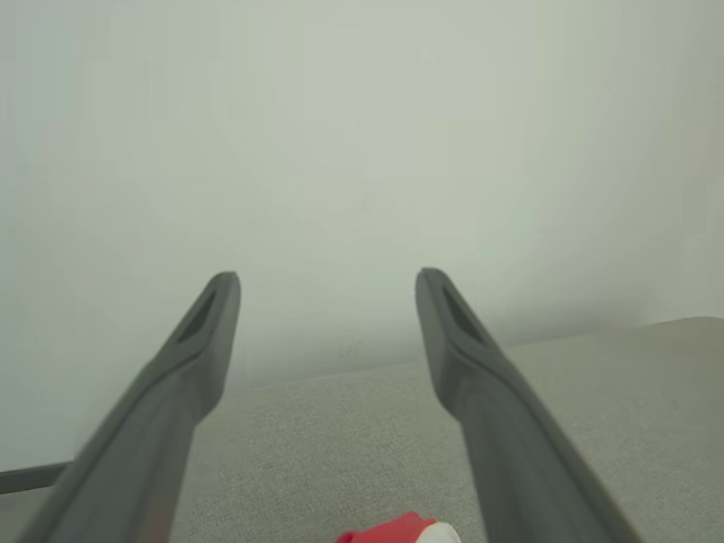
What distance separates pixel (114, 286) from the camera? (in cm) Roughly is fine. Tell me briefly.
The depth of pixel (114, 286) is 51 cm.
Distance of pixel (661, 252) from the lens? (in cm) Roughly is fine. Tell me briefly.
The range from the camera to pixel (661, 252) is 88 cm.
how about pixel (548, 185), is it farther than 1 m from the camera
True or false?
false
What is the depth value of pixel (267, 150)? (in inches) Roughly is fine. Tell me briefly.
Pixel (267, 150) appears at a camera distance of 20 in.
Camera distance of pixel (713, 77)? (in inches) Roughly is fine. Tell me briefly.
The distance between the lens and pixel (713, 77) is 27 in.
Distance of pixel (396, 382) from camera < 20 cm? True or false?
false
